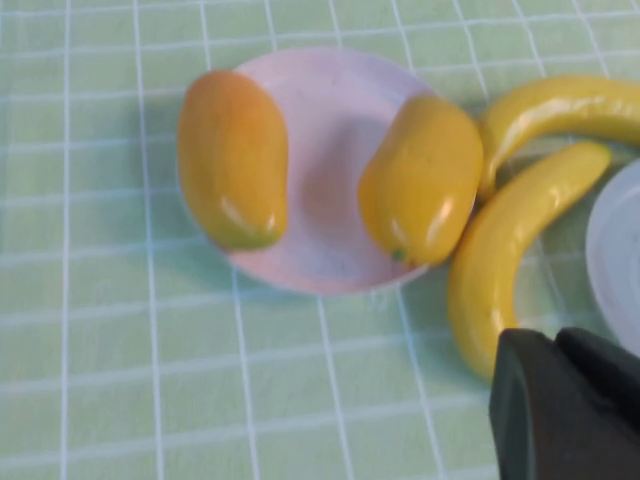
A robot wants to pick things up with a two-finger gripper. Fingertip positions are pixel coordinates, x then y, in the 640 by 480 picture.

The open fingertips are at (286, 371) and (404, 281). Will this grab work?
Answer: No

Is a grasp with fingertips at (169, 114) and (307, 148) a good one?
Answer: Yes

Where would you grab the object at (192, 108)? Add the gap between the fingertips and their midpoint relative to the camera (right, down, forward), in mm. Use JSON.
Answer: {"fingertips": [[165, 173], [298, 198]], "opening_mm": 79, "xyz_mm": [-49, -40, 352]}

